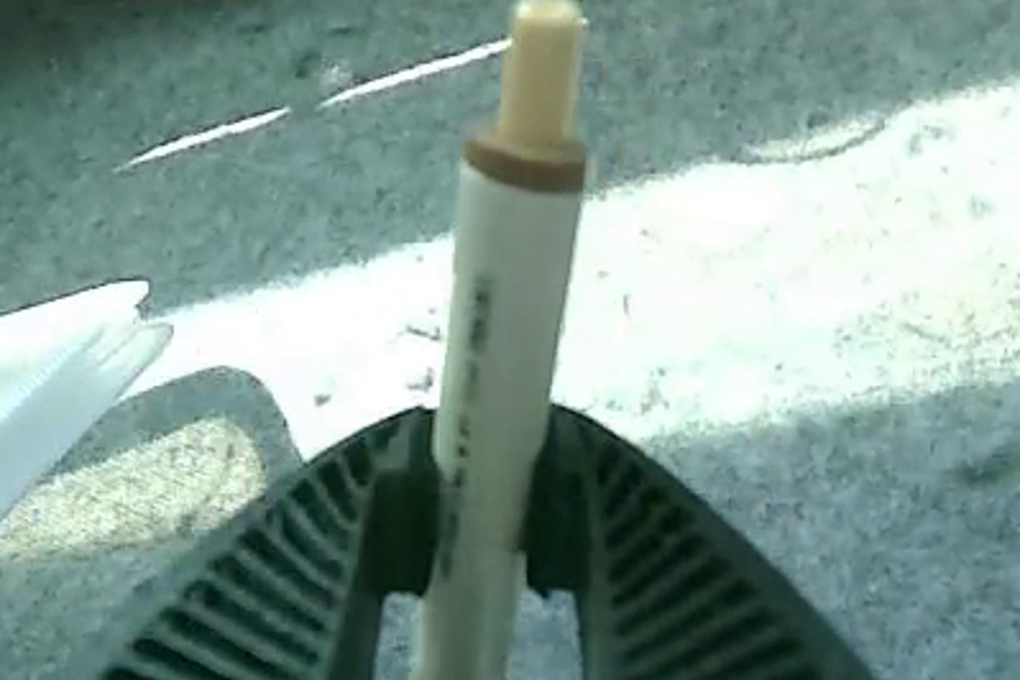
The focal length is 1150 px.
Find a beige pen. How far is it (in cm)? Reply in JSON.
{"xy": [499, 249], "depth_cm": 11.1}
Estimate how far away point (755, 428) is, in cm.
30.3
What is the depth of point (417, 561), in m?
0.120
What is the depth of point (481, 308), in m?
0.113
